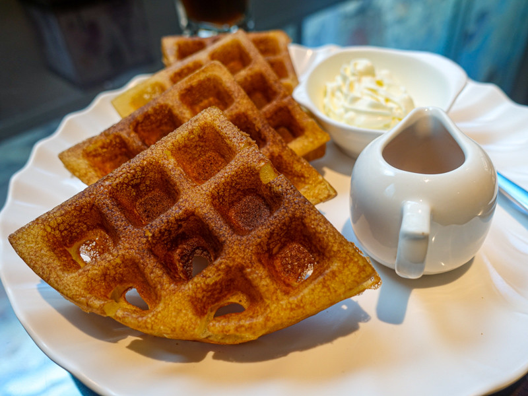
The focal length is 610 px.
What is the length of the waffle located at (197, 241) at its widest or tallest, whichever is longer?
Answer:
13.5 centimetres
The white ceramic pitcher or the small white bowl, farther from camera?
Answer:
the small white bowl
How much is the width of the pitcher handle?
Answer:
1.0 centimetres
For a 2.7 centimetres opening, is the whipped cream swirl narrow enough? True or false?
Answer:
false
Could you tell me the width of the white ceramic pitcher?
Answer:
5.2 centimetres
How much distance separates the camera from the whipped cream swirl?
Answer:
29.7 centimetres
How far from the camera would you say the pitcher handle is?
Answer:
19.9 centimetres
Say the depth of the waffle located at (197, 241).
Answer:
23.4 centimetres
